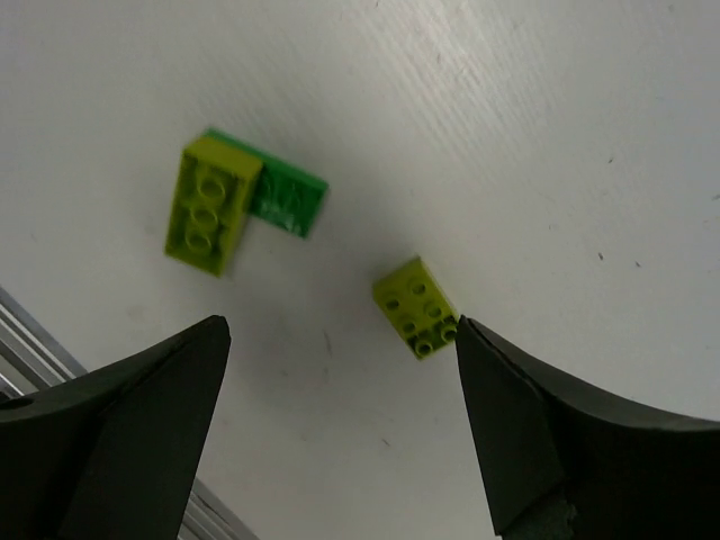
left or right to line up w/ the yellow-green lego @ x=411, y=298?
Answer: Right.
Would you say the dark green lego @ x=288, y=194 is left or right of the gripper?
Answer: Left.
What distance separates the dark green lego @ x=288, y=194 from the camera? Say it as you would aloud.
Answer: Two hundred twenty-two millimetres.
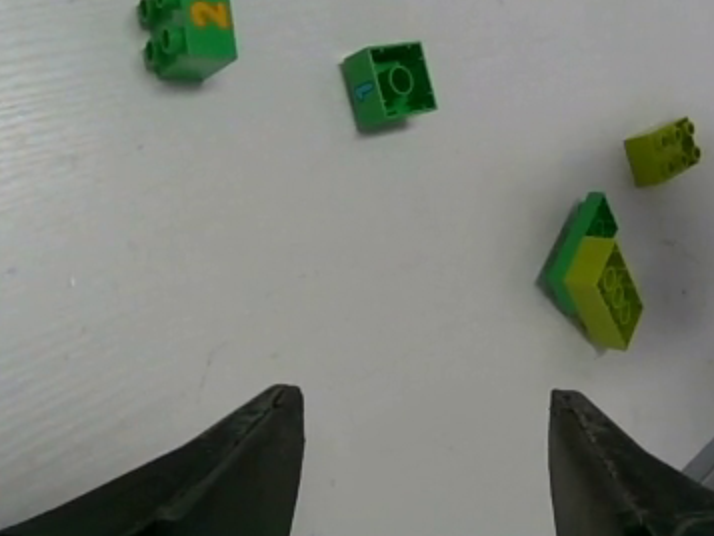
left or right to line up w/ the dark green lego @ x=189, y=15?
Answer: Left.
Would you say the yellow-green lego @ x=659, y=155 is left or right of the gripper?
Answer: Right.
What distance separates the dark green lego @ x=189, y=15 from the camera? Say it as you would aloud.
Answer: Two hundred seventy-six millimetres.
